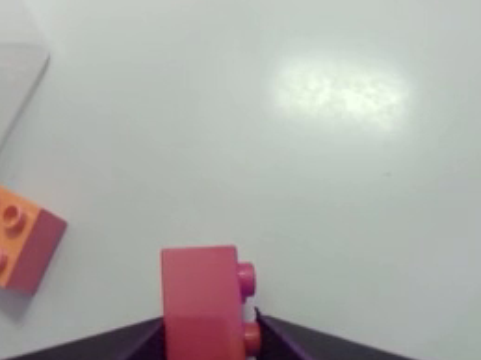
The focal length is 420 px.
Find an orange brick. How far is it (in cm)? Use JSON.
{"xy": [10, 234], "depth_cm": 13.6}
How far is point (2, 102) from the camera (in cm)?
17.7
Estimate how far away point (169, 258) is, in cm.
10.0
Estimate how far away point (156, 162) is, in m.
0.153
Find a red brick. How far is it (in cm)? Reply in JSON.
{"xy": [201, 305], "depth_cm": 9.7}
